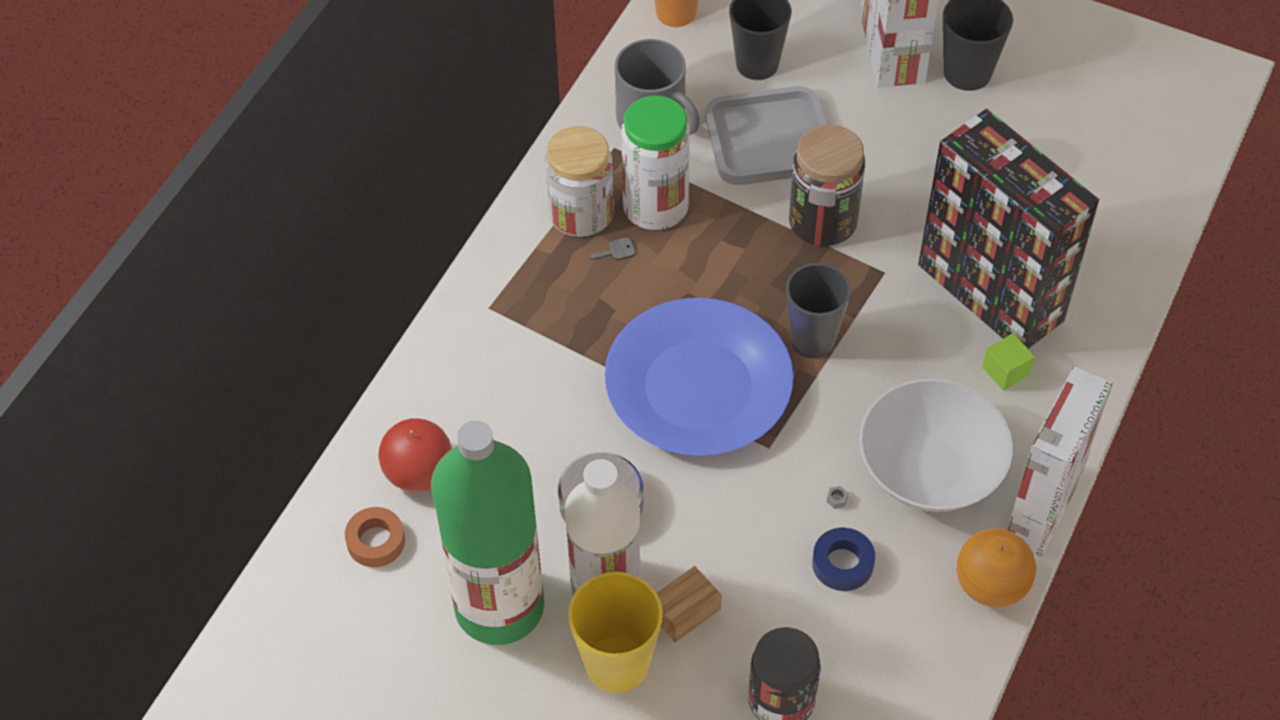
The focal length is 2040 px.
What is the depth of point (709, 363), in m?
2.12
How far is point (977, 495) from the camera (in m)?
2.01
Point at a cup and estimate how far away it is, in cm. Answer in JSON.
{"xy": [973, 41], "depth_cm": 225.4}
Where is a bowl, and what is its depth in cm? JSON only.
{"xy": [935, 444], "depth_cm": 206.8}
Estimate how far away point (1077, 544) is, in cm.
305.3
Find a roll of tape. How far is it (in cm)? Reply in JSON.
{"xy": [837, 574], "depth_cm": 196.9}
